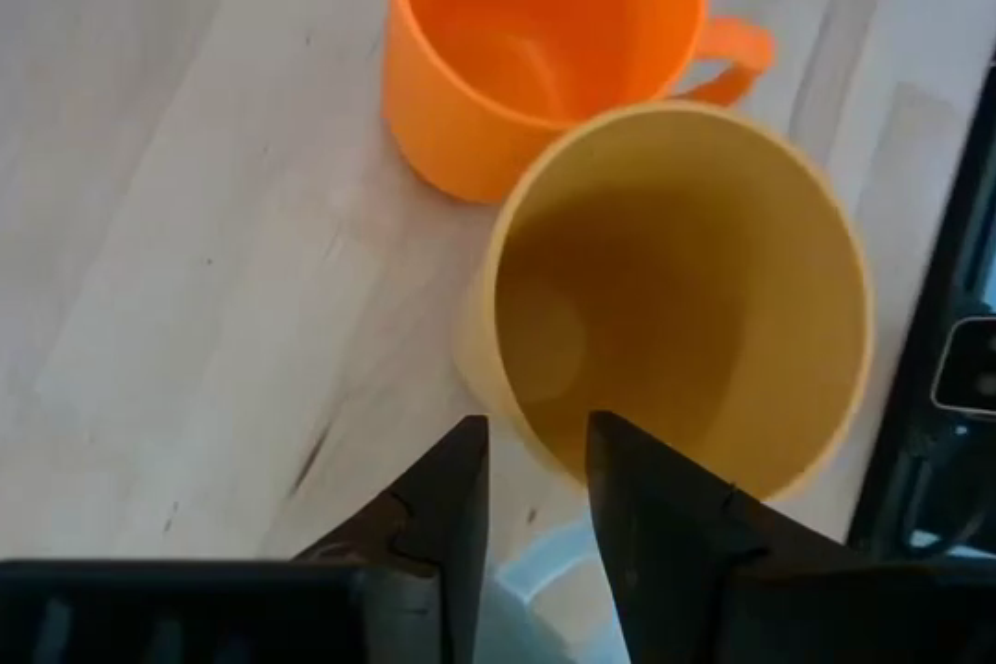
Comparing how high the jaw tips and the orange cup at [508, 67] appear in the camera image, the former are lower.
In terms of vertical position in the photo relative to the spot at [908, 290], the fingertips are further down.
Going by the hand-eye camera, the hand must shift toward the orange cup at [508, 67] up.
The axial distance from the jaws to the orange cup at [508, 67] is 0.157 m.
